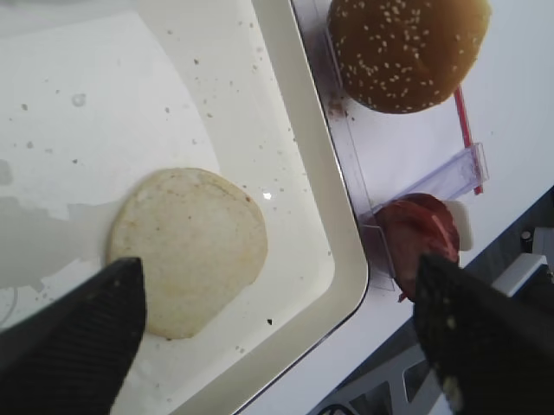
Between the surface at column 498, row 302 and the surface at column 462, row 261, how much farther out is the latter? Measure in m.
roughly 0.30 m
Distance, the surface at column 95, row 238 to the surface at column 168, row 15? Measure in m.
roughly 0.12 m
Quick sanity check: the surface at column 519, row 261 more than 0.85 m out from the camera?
no
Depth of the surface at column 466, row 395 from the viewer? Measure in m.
roughly 0.09 m
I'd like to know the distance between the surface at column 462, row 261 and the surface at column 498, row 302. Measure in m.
roughly 0.33 m
